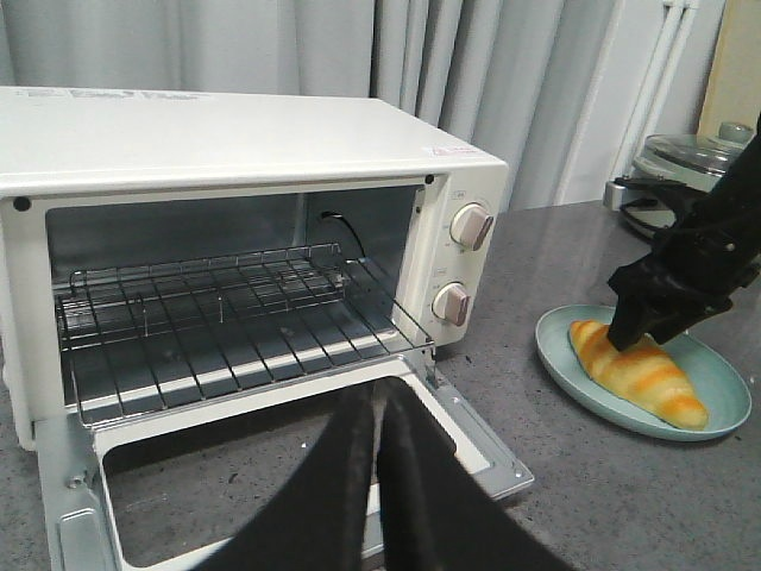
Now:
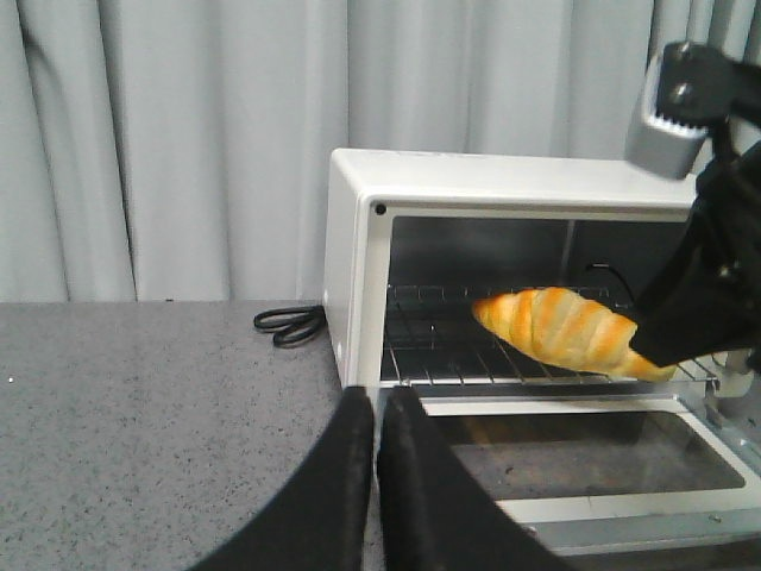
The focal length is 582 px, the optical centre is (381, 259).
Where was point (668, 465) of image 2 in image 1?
hidden
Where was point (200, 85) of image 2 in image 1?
out of view
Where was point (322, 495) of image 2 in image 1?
on the gripper
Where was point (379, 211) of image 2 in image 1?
[21, 206]
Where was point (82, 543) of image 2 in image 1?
out of view
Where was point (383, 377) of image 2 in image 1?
[68, 400]
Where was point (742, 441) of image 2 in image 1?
[455, 400]
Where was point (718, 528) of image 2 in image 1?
hidden
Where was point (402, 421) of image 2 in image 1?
on the gripper
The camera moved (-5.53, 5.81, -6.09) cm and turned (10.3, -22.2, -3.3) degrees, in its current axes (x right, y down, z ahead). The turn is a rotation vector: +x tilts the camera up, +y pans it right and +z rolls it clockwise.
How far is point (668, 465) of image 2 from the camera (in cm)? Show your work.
In image 1: hidden, so can't triangulate
Depth ≈ 45.2 cm
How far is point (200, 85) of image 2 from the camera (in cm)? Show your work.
In image 1: out of view, so can't triangulate
Depth ≈ 62.7 cm
